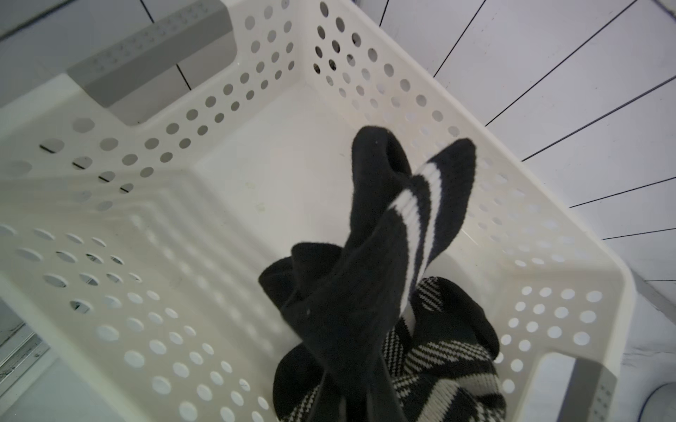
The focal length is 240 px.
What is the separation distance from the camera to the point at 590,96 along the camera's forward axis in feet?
0.649

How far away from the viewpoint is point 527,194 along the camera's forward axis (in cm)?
16.1

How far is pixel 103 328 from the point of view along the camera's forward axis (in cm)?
9.9

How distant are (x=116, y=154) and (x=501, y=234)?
270 mm

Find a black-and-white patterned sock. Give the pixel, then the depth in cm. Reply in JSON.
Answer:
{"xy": [450, 350], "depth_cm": 15.1}

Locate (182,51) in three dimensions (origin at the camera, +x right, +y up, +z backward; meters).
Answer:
(-0.094, 0.085, -0.134)

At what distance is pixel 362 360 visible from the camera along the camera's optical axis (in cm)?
6.1

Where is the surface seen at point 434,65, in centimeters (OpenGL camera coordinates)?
(9.0, 14.5, -25.2)

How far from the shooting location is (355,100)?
20.3cm

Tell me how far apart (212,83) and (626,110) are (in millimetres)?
316

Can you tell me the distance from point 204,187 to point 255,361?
0.404ft

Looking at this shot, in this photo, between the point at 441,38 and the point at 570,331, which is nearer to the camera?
the point at 570,331

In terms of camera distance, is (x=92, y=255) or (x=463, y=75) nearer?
(x=92, y=255)

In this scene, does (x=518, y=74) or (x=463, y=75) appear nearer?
(x=518, y=74)

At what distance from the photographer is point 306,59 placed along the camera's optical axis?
20.3 centimetres

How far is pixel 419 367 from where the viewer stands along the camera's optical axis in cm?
15.0

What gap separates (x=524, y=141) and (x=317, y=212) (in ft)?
0.767

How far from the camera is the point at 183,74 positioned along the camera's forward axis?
0.465 feet
